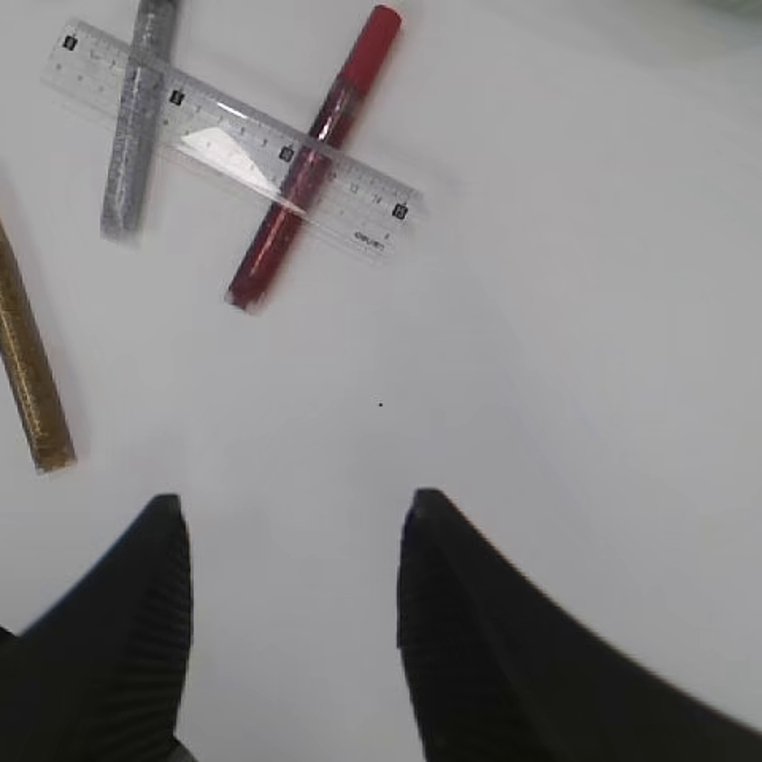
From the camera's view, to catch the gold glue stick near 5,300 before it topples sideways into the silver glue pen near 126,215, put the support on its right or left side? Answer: right
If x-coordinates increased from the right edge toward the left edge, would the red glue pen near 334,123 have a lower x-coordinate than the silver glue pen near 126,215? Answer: yes
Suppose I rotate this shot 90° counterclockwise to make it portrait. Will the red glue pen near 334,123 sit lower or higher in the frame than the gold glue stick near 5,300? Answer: higher
